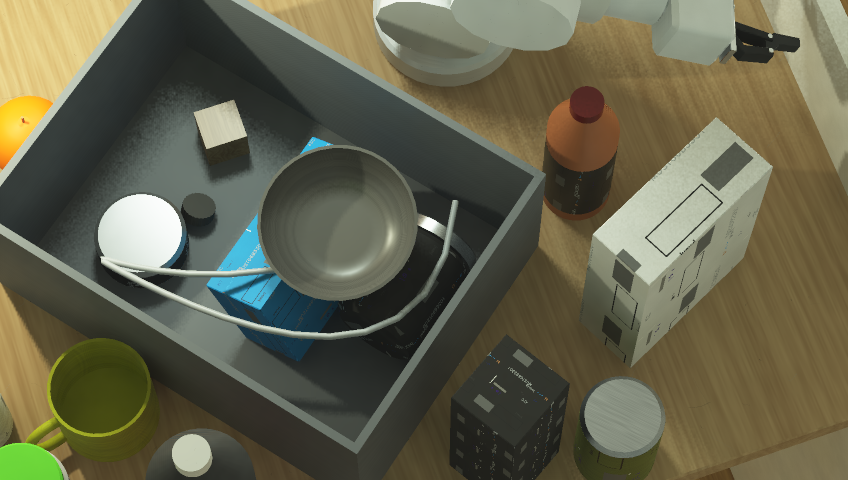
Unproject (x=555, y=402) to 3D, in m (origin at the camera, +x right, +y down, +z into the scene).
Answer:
(0.109, 0.135, 2.058)

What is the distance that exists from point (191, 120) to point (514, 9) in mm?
398

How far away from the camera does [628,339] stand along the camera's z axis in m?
2.21

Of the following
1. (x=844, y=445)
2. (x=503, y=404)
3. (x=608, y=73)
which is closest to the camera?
(x=503, y=404)

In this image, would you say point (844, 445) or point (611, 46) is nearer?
point (611, 46)

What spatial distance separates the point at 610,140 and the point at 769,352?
0.842 ft

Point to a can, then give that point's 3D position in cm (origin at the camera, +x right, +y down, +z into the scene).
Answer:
(142, 236), at (-25.8, -0.3, 227.8)

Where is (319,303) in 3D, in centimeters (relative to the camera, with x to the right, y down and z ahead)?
(-9.4, 5.7, 223.8)

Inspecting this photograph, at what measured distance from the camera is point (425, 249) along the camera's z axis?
221.7cm

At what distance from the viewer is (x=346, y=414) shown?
7.385 feet

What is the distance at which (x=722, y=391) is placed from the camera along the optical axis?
2261 millimetres

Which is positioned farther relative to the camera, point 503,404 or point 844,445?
point 844,445

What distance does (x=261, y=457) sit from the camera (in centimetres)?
224.0

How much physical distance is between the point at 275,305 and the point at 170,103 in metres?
0.28

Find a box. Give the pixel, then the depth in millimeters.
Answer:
(672,241), 2083 millimeters

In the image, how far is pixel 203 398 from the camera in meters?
2.22

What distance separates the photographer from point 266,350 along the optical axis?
2.27 meters

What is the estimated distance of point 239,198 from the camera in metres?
2.33

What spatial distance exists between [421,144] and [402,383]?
263 millimetres
